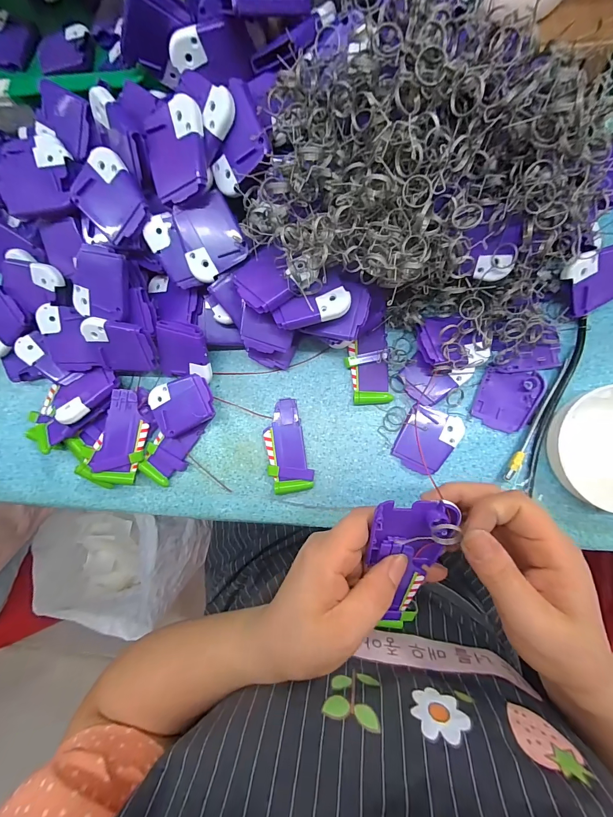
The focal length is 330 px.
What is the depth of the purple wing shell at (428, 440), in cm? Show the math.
Endpoints: (442, 412), (412, 471)
Physical size ≈ 6.3 cm
Size in the image = sqrt((442 - 412)^2 + (471 - 412)^2) = 66 px
Distance = focal length * physical size / size in the image = 330 * 6.3 / 66 = 31.5 cm
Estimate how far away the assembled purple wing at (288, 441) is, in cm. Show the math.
Endpoints: (278, 401), (300, 491)
Physical size ≈ 9.2 cm
Size in the image = sqrt((300 - 278)^2 + (491 - 401)^2) = 93 px
Distance = focal length * physical size / size in the image = 330 * 9.2 / 93 = 32.6 cm
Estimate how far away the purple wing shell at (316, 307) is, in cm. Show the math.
Endpoints: (273, 319), (351, 299)
Physical size ≈ 6.4 cm
Size in the image = sqrt((351 - 273)^2 + (319 - 299)^2) = 81 px
Distance = focal length * physical size / size in the image = 330 * 6.4 / 81 = 26.1 cm
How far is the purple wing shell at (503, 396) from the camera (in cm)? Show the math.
Endpoints: (531, 371), (502, 432)
Physical size ≈ 6.4 cm
Size in the image = sqrt((531 - 502)^2 + (432 - 371)^2) = 68 px
Distance = focal length * physical size / size in the image = 330 * 6.4 / 68 = 31.1 cm
